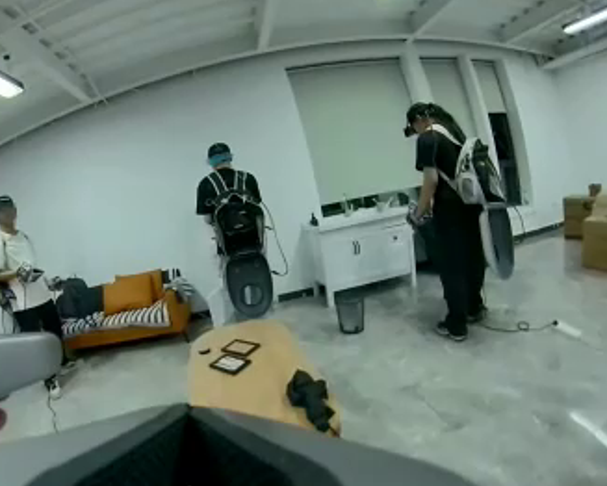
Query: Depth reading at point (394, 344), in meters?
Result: 1.90 meters.
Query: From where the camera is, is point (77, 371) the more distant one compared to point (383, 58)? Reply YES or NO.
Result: NO.
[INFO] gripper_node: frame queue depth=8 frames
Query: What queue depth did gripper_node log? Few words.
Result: 8 frames
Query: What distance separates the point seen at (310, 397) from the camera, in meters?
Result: 0.77 meters.
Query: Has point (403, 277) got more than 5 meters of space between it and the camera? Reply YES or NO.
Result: NO.
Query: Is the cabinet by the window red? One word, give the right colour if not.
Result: White
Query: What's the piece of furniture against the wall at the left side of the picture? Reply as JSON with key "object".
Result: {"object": "sofa"}
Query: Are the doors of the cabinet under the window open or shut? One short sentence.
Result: The cabinet doors are shut.
